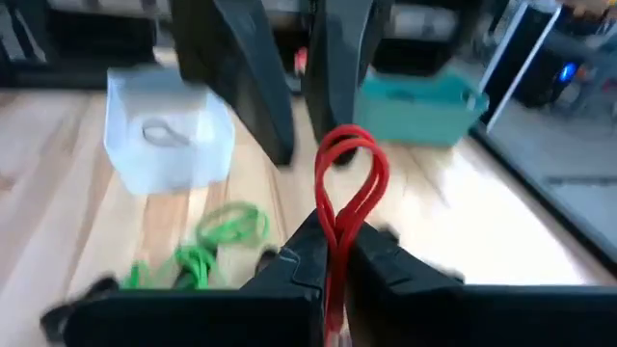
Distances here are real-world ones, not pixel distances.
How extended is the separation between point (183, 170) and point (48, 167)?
159 millimetres

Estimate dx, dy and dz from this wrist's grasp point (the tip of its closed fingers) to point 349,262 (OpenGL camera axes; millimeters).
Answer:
(1, -6, 26)

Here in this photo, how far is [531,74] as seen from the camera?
8.600 ft

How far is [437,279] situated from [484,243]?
0.35 meters

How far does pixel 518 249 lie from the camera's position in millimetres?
353

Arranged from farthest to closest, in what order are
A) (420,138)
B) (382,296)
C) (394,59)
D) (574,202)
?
(574,202)
(420,138)
(394,59)
(382,296)

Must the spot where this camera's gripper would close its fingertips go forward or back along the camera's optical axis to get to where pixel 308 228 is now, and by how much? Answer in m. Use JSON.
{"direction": "back", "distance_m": 0.023}

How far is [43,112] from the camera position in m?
0.43

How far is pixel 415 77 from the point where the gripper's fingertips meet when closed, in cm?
10.0

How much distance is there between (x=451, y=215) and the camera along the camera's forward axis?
381mm

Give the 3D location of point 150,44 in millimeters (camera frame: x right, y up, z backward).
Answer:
(-69, 56, -137)

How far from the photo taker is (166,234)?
0.30 meters

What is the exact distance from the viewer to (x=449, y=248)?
0.34 meters

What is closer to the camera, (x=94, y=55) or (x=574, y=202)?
(x=94, y=55)

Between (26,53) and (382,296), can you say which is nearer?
(382,296)

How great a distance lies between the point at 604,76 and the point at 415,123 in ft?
10.14

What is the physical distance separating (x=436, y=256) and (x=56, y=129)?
491 mm

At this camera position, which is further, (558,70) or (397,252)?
(558,70)

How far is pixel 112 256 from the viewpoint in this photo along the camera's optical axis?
27.9 centimetres

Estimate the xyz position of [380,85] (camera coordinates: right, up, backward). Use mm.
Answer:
(129, 152, -550)

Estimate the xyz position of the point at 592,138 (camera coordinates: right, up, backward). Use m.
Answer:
(2.252, 0.262, -2.442)

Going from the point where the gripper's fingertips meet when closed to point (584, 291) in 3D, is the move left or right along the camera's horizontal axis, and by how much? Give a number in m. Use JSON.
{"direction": "right", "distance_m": 0.022}

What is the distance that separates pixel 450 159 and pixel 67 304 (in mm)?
479

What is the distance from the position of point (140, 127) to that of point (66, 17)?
332mm

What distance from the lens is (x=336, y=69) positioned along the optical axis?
0.300 ft

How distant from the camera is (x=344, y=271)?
84 millimetres

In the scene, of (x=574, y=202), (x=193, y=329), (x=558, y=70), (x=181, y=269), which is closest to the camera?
(x=193, y=329)
